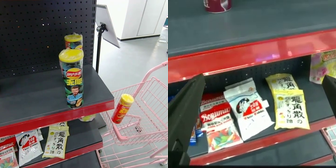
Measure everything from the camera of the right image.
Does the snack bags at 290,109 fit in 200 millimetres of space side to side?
Yes.
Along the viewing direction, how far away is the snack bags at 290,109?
Estimated at 62.8 centimetres.
